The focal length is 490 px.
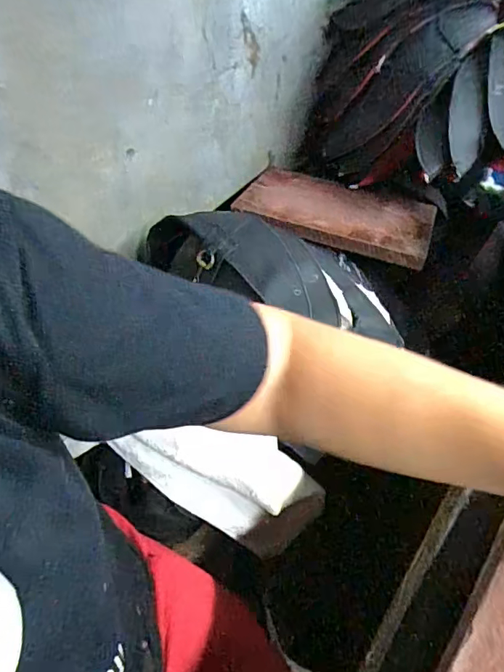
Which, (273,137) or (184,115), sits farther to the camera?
(273,137)

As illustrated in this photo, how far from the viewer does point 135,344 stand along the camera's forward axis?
0.24m

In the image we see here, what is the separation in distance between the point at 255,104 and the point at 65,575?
672mm

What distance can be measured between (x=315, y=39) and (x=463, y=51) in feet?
0.78

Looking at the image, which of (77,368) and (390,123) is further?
(390,123)

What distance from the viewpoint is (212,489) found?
523mm

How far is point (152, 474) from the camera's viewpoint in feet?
1.67

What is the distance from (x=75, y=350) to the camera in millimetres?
214

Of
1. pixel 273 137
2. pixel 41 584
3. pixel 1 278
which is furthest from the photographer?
pixel 273 137

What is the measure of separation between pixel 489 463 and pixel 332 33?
74.7cm

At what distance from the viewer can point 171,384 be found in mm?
258

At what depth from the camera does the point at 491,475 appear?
26.2 centimetres

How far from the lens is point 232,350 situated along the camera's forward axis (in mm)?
279

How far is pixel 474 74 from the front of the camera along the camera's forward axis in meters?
0.63

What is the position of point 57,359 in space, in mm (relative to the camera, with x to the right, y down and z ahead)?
(-83, 10, 207)

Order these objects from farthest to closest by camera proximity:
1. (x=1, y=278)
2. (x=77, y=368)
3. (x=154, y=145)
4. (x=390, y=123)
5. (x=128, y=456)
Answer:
(x=390, y=123), (x=154, y=145), (x=128, y=456), (x=77, y=368), (x=1, y=278)

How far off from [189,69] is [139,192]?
0.517 ft

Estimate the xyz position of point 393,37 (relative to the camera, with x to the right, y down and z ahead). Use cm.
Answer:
(19.3, -40.7, 66.7)

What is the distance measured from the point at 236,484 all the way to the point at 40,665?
0.911 feet

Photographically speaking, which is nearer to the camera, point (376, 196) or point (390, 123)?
point (390, 123)

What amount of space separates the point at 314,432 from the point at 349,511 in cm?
29.3

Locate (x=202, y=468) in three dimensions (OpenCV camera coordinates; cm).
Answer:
(-5.0, 13.5, 49.8)

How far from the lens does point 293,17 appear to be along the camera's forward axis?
696mm
